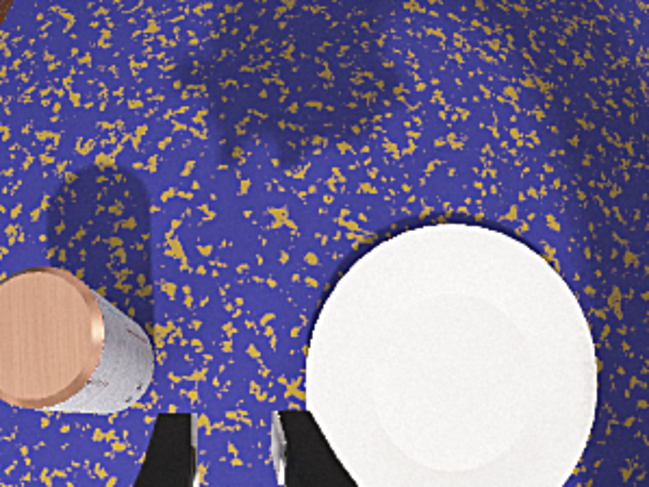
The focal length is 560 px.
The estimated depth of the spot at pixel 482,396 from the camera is 35 cm.
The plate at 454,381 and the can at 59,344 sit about 24 cm from each other.
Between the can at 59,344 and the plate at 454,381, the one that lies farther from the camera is the plate.
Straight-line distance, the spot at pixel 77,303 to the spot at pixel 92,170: 18 cm.
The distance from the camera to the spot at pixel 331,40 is 43 cm.
